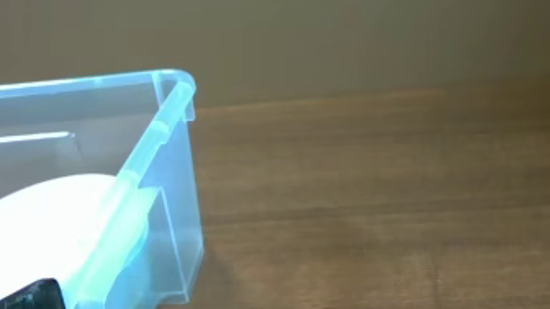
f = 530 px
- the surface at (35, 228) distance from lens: 0.353 metres.
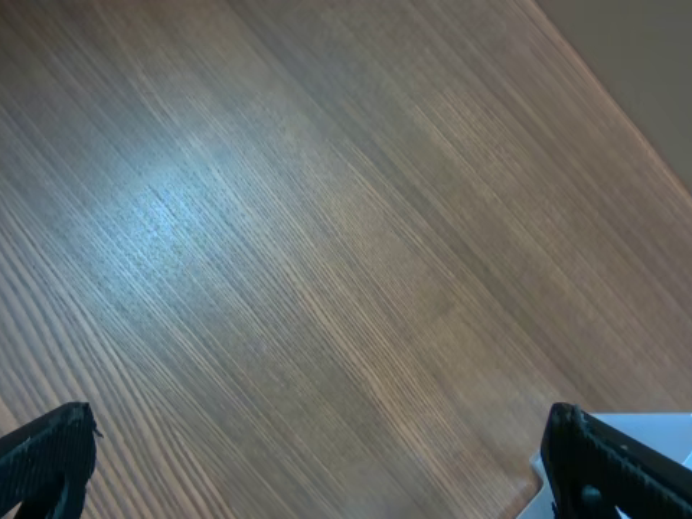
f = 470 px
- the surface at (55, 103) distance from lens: 0.334 metres.
